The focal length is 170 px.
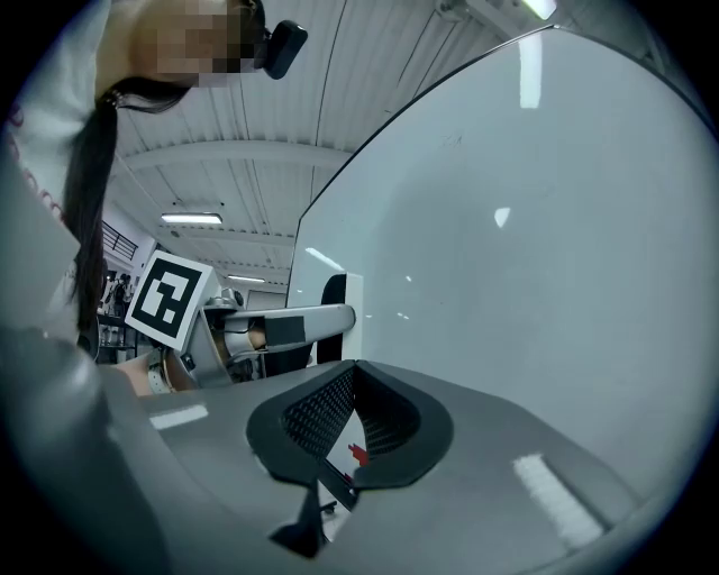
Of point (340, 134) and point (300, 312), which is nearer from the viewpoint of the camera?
point (300, 312)

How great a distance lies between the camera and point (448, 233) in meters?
0.203

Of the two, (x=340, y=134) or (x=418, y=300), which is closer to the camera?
(x=418, y=300)

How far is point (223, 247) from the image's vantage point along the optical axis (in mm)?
3221

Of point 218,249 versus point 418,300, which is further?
point 218,249

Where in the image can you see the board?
(540, 224)

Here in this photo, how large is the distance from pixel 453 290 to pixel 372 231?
199 millimetres

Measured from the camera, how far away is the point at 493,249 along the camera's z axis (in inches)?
6.15

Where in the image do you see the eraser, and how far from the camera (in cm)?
(336,289), 17.3 cm

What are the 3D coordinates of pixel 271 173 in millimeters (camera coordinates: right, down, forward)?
(-1068, -1346, 1693)

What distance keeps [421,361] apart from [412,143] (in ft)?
1.295

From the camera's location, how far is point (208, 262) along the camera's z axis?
3.871m

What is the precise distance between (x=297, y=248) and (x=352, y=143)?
1433 millimetres

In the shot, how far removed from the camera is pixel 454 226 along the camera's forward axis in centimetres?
19.7

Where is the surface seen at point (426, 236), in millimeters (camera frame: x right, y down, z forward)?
(95, -70, 229)

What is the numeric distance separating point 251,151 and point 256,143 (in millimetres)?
105

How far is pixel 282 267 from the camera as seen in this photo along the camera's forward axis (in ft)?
13.886

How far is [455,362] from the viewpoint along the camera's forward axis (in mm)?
166

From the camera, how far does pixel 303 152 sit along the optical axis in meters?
1.388
